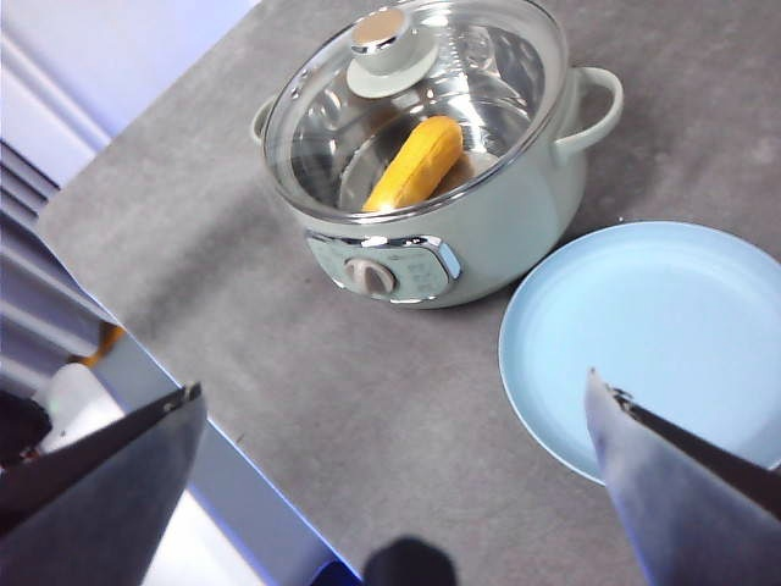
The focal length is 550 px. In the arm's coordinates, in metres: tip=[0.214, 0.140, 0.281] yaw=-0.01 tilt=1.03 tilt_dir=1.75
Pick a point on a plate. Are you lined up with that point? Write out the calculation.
Plate: at (659, 343)
Spot straight below the gripper: (523, 582)
Gap right in the image ≈ 0.114 m
Gap up in the image ≈ 0.144 m
Image right, in the arm's axes = (cos(yaw), sin(yaw)) = (cos(-0.01), sin(-0.01)) = (1.000, -0.010)
Image up, in the arm's axes = (-sin(yaw), cos(yaw)) = (0.010, 1.000)
Move = gap right × image right + gap up × image up = 0.114 × (1.000, -0.010) + 0.144 × (0.010, 1.000) = (0.115, 0.143) m
Target = tip + move = (0.214, 0.140) + (0.115, 0.143) = (0.329, 0.283) m
Distance to move = √(0.115² + 0.143²) = 0.184 m
Lined up (within 0.02 m)? 0.184 ≥ 0.02, so no
